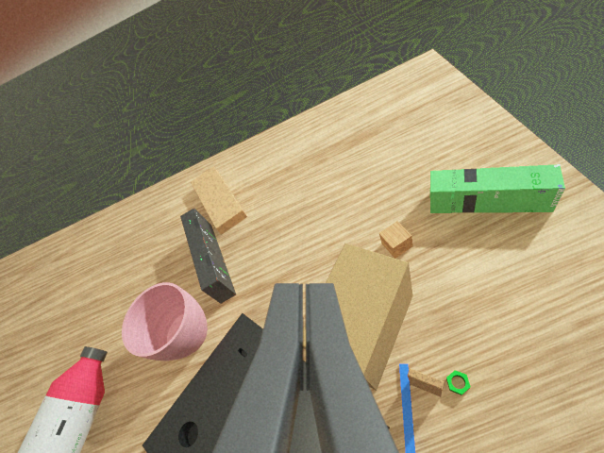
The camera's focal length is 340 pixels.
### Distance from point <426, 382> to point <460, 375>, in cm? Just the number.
5.7

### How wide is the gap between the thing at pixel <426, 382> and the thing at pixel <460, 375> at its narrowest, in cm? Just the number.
0.6

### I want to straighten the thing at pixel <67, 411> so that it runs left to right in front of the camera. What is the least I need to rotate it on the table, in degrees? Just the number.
80

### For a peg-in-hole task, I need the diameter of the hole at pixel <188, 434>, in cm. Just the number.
2.5

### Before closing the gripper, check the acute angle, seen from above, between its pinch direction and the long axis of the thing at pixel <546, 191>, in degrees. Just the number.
12

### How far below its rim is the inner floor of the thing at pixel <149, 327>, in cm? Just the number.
6.6

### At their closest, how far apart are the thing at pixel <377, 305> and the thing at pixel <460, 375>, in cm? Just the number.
5.9

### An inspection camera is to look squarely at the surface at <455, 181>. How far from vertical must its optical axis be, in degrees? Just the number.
0

